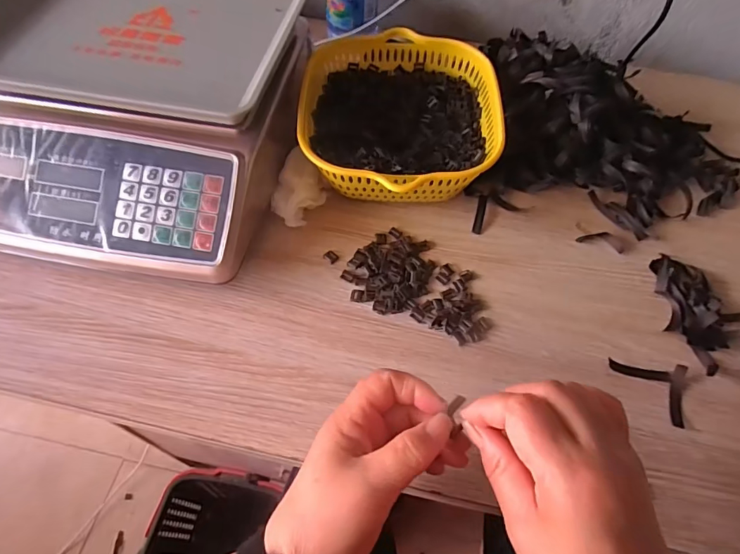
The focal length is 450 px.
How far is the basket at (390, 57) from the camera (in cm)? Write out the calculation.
Edge pixels: (296, 120), (504, 120)
Real size ~ 21.6 cm
Size in the image = 504 - 296 = 208 px
Depth = focal length * real size / size in the image = 450 * 21.6 / 208 = 46.7 cm
